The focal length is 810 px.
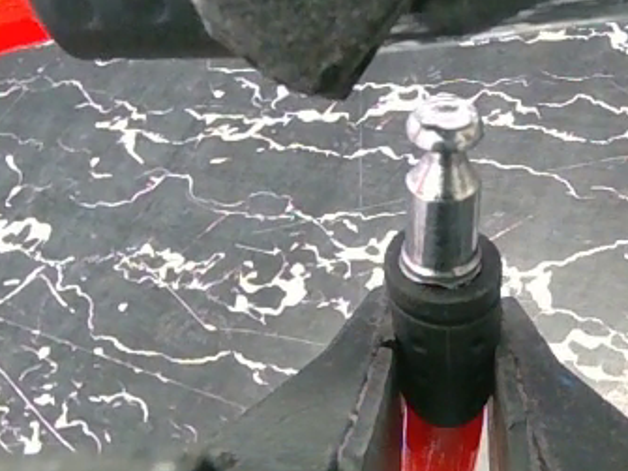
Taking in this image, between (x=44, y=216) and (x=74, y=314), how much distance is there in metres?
0.088

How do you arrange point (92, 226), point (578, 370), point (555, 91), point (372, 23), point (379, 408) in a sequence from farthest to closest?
point (92, 226) > point (555, 91) > point (578, 370) > point (379, 408) > point (372, 23)

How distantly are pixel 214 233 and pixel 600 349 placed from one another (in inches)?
9.00

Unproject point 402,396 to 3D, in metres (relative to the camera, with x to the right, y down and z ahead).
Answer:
(0.013, 0.023, 0.115)

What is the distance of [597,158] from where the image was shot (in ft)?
1.285

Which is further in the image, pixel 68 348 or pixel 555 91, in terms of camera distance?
pixel 68 348

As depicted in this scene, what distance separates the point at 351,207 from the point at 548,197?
0.108 meters

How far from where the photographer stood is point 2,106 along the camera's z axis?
63.3cm

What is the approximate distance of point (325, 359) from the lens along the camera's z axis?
108mm

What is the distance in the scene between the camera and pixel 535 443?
3.04 inches

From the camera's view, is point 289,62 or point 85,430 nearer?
point 289,62

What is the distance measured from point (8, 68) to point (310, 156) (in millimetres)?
305

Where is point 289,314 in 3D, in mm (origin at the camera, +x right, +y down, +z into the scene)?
(-10, 39, 418)

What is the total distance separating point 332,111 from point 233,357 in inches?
6.31

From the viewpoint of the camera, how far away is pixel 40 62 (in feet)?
2.128

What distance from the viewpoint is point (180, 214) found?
0.492 metres

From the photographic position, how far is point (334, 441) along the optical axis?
80 millimetres

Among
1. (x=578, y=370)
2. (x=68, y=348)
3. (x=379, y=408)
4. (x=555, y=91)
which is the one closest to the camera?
(x=379, y=408)

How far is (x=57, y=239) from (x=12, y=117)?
0.142m

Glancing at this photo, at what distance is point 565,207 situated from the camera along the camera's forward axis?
0.384 m

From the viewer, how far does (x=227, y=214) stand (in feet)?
1.562

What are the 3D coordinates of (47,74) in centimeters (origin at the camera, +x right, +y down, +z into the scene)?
(-19.1, -11.9, 63.4)

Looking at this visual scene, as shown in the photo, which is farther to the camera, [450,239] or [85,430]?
[85,430]
